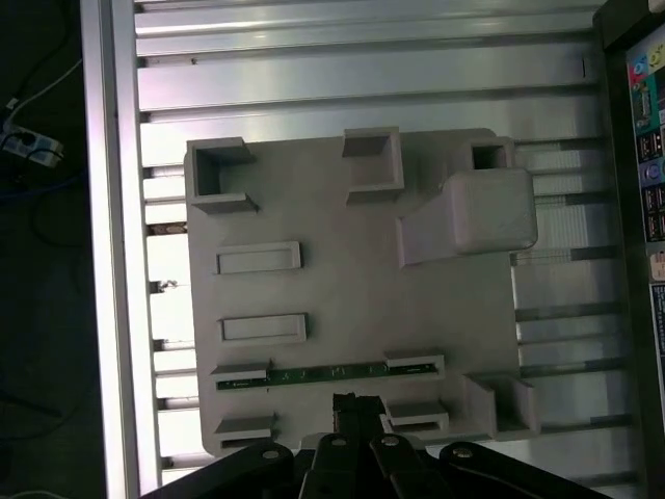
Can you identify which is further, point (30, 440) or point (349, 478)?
point (30, 440)

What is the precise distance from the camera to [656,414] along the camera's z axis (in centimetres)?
27.1

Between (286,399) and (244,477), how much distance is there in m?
0.18

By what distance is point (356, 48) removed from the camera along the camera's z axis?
0.959 feet

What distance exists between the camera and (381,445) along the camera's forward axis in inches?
4.57

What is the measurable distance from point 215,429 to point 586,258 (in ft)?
0.93

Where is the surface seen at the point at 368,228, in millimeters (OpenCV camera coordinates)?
(25, -19, 279)

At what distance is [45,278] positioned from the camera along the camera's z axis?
109.0 centimetres

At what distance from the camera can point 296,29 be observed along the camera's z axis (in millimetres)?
292

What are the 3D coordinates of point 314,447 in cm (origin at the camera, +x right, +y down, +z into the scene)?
(-0.5, 5.6, 12.0)

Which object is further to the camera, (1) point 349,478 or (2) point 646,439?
(2) point 646,439

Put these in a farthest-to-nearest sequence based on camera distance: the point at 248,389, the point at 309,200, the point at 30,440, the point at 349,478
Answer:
the point at 30,440 → the point at 309,200 → the point at 248,389 → the point at 349,478

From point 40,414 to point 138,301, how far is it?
1.09 meters

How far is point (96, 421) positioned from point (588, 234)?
1217 mm

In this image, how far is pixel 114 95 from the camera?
0.945 ft

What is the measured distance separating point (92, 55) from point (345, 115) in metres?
0.18

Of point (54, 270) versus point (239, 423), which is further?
point (54, 270)

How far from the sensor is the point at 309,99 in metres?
0.29

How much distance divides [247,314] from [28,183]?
1.15 m

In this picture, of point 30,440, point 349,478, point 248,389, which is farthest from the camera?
point 30,440

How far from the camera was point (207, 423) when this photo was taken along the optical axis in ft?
0.89

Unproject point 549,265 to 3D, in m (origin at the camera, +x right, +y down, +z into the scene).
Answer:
(0.154, 0.007, 0.289)

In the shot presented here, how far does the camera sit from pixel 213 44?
290mm
